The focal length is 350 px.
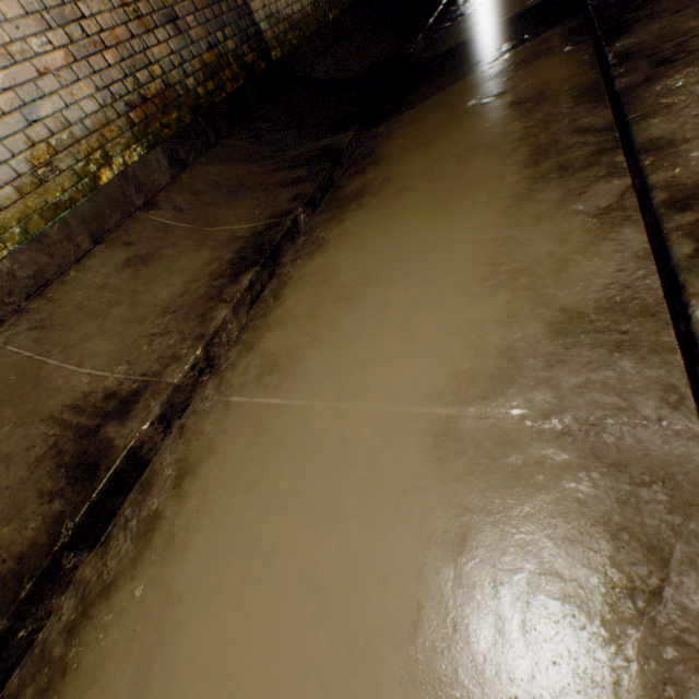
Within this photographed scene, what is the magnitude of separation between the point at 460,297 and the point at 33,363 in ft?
7.12

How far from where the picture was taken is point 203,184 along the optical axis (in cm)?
289

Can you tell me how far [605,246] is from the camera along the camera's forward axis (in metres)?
1.14

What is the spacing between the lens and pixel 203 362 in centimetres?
161

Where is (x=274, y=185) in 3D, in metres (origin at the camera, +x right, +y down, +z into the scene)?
(-0.58, -1.28, 2.72)

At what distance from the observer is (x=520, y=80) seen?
7.89 feet

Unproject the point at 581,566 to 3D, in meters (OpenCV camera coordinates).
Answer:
(0.44, 0.41, 0.66)

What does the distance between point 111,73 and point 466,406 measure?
3.57m

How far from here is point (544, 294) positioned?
1.12 m

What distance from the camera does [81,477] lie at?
1302 mm

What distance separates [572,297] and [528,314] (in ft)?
0.44

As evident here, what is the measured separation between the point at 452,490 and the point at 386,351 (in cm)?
54

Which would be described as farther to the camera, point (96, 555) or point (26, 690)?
point (96, 555)

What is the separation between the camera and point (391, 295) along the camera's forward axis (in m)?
1.45

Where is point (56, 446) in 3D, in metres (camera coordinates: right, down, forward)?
(-1.25, 0.41, 1.49)

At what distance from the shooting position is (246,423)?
4.31 ft

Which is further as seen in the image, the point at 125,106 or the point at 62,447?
the point at 125,106

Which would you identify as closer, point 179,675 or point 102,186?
point 179,675

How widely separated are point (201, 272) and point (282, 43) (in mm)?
4102

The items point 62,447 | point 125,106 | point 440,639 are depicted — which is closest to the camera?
point 440,639

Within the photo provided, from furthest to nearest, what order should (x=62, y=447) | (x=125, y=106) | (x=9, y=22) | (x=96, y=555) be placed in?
1. (x=125, y=106)
2. (x=9, y=22)
3. (x=62, y=447)
4. (x=96, y=555)

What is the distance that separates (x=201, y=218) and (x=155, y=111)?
1.24 meters

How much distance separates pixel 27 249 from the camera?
2.14m
